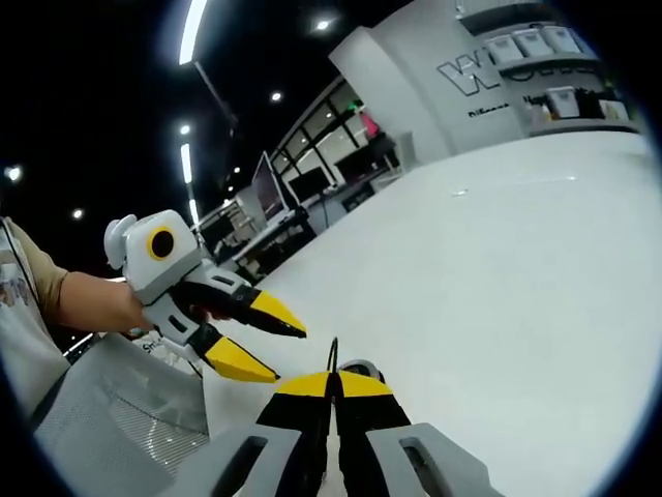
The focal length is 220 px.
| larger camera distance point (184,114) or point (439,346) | point (184,114) |
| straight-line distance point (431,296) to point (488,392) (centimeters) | 11.9 |
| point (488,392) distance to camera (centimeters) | 9.0 |
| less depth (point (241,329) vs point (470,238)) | point (470,238) |
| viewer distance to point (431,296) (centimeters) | 20.0 |
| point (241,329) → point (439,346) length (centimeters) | 35.4 |
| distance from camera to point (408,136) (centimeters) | 177.2 |
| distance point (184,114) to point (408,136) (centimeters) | 243.1 |
